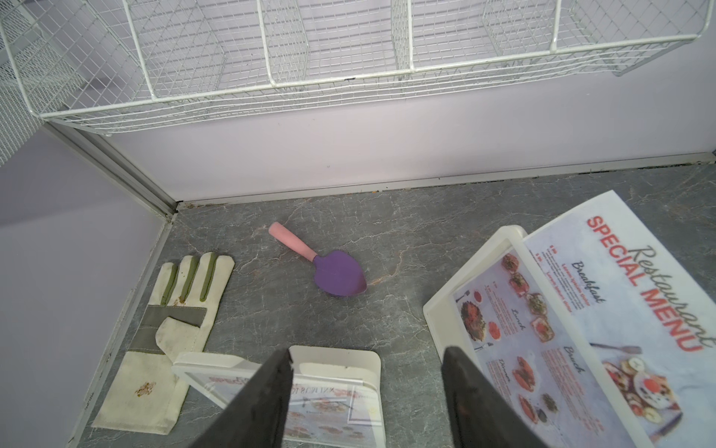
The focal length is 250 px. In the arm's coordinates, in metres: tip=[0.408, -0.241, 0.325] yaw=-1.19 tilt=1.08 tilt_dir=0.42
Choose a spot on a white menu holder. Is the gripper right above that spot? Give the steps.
White menu holder: pixel (334, 416)
Where the gripper would land: (373, 384)
Error right in the image ~ -0.038 m
Error up in the image ~ -0.018 m
Image right, in the arm's axes = (cos(yaw), sin(yaw)) = (cos(-1.19), sin(-1.19)) = (0.372, -0.928)
Image up, in the arm's axes = (-sin(yaw), cos(yaw)) = (0.928, 0.372)
Move = error right * image right + error up * image up = -0.038 * (0.372, -0.928) + (-0.018) * (0.928, 0.372) = (-0.031, 0.029) m
Target = tip + move = (0.408, -0.241) + (-0.031, 0.029) = (0.377, -0.212) m
Distance to move = sqrt((-0.031)**2 + 0.029**2) = 0.042 m
Lined up (within 0.02 m)? 0.042 >= 0.02, so no
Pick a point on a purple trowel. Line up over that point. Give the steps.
Purple trowel: pixel (339, 277)
Where the gripper would land: (373, 384)
Error right in the image ~ -0.063 m
Error up in the image ~ 0.162 m
Image right, in the arm's axes = (cos(yaw), sin(yaw)) = (cos(-1.19), sin(-1.19)) = (0.372, -0.928)
Image up, in the arm's axes = (-sin(yaw), cos(yaw)) = (0.928, 0.372)
Move = error right * image right + error up * image up = -0.063 * (0.372, -0.928) + 0.162 * (0.928, 0.372) = (0.127, 0.119) m
Target = tip + move = (0.408, -0.241) + (0.127, 0.119) = (0.535, -0.122) m
Distance to move = sqrt(0.127**2 + 0.119**2) = 0.174 m
Lined up before moving (within 0.02 m)? 0.174 >= 0.02, so no
